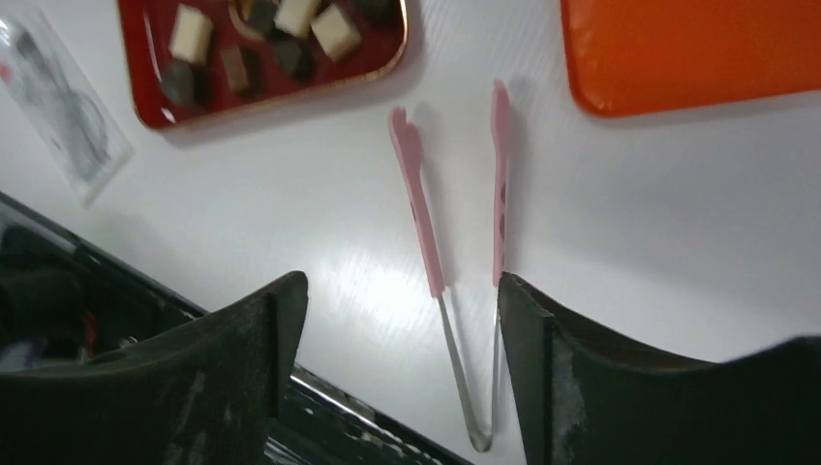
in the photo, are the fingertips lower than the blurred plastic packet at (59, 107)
Yes.
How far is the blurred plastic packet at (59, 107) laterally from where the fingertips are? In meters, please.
About 0.333 meters to the left, I think.
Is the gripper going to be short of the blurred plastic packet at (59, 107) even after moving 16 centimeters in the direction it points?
yes
